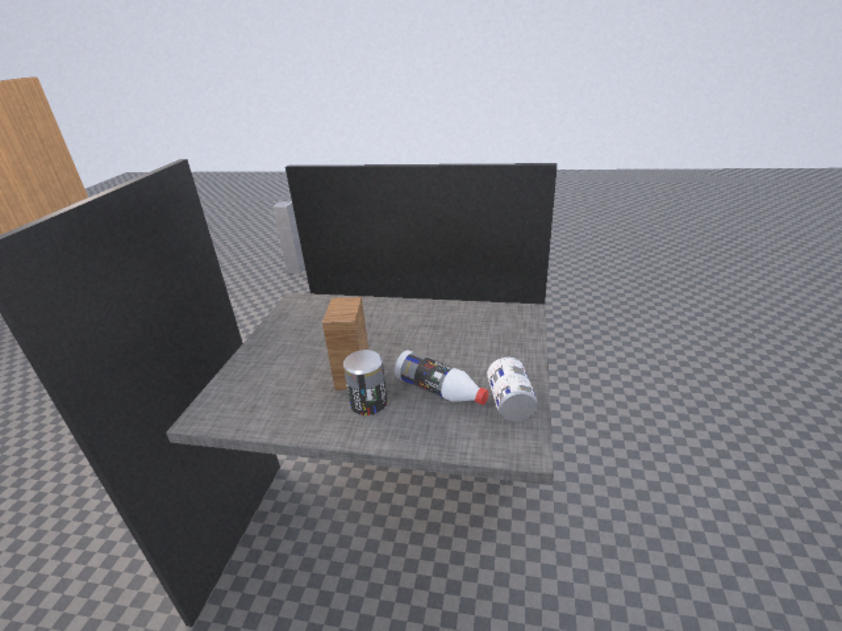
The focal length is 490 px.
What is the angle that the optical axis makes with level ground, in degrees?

31

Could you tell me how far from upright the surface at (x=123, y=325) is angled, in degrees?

0

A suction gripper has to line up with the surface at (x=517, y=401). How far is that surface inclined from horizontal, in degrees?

89

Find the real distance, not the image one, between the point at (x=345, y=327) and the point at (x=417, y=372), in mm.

169

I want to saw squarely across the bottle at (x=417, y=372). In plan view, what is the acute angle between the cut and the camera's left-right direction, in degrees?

52

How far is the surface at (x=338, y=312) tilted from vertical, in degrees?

90

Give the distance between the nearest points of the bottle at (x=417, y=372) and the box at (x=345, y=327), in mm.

63

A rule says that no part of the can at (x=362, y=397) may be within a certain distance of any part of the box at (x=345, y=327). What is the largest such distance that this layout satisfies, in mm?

10

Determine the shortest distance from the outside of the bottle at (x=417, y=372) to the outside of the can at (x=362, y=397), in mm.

41

